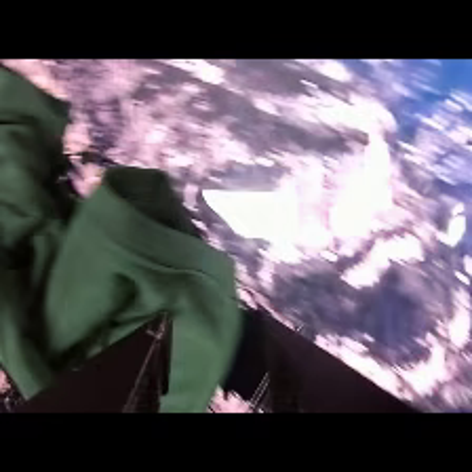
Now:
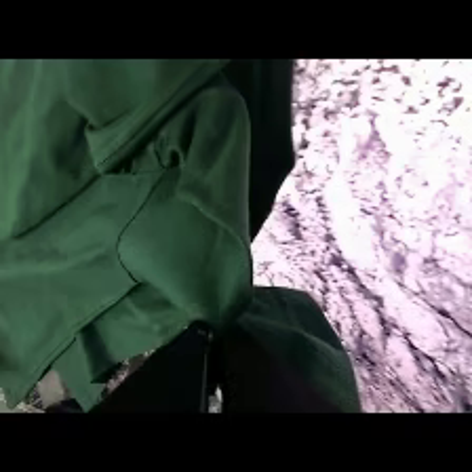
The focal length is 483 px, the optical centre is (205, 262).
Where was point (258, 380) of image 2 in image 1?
on the gripper
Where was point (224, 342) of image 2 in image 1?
on the gripper
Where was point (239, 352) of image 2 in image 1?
on the gripper
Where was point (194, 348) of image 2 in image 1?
on the gripper
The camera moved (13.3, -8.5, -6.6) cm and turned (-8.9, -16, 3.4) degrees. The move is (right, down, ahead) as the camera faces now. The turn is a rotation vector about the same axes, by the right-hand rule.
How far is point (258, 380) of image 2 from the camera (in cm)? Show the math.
In image 1: it moves with the camera, so can't triangulate
Depth by eye ~ 11.2 cm
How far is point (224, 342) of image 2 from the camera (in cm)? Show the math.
In image 1: it moves with the camera, so can't triangulate
Depth by eye ~ 14.1 cm
